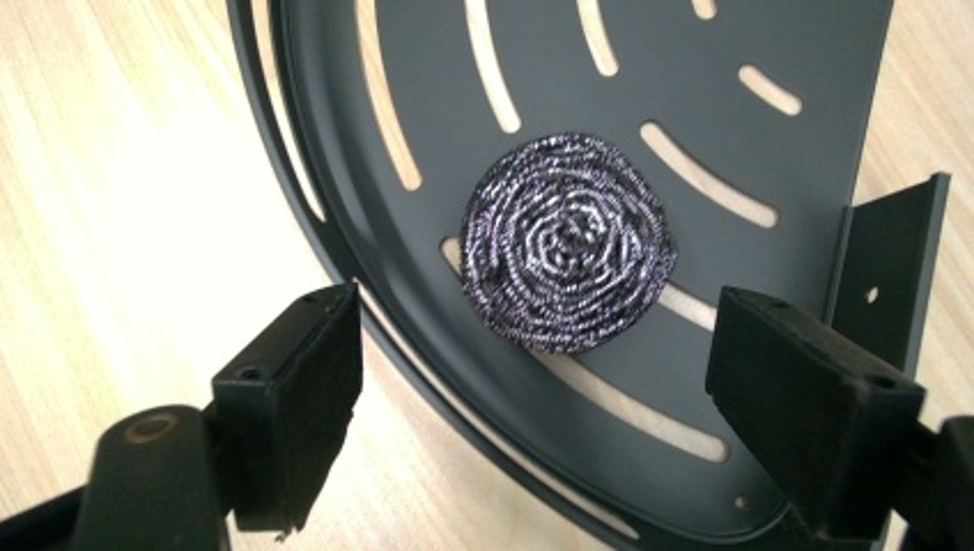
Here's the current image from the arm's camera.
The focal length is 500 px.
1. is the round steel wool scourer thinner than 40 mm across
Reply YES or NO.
NO.
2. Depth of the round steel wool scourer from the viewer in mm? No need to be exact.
Approximately 132 mm.
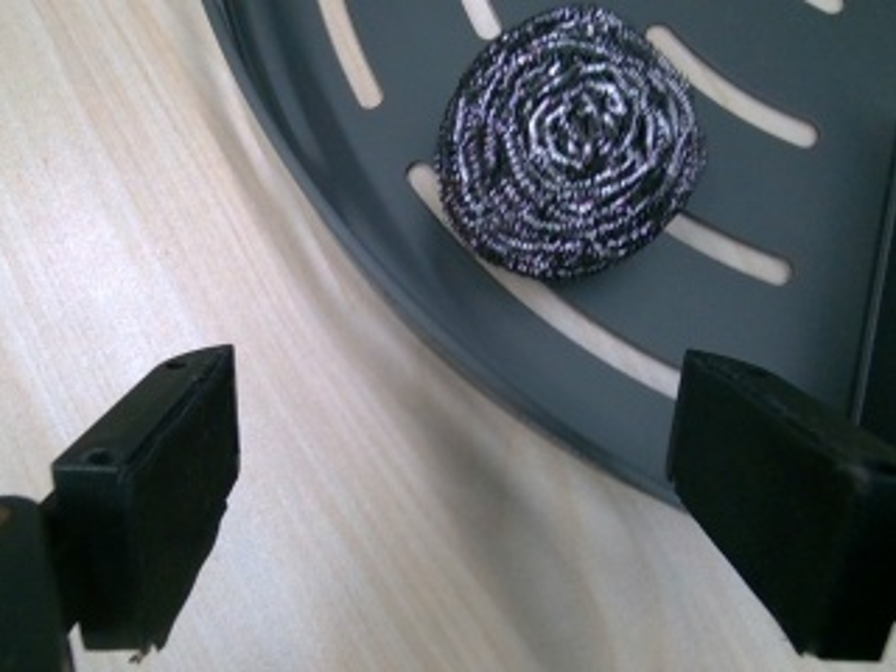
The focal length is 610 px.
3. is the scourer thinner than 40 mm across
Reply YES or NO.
NO.
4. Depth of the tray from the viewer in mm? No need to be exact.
Approximately 175 mm.
